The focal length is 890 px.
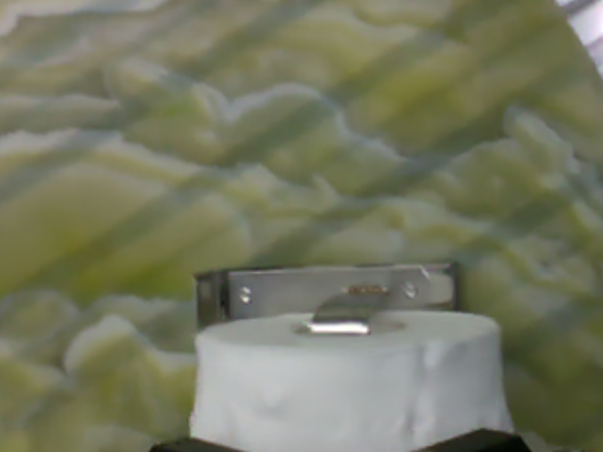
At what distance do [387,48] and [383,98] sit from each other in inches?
0.77

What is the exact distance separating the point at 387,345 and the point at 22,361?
0.18m

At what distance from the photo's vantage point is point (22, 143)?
36.5cm

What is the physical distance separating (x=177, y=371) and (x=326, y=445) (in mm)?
133

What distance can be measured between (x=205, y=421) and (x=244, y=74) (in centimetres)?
14.7

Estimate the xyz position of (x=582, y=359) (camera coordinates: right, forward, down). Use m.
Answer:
(0.109, 0.345, 0.052)

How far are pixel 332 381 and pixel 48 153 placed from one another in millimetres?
179

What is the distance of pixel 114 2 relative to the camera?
360mm

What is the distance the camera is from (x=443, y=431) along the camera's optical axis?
0.24 meters

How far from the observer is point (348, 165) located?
352 mm

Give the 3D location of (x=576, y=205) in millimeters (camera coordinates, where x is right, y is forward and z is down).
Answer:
(107, 343, -8)

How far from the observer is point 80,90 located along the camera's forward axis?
1.188 feet

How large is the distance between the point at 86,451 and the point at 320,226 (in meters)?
0.13

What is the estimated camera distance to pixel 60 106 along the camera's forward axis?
1.191 ft

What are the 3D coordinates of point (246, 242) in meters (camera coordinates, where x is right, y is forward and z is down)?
(-0.022, 0.357, 0.007)

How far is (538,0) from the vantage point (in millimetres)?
343

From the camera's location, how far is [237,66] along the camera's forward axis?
355 mm

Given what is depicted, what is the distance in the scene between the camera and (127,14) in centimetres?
35.9
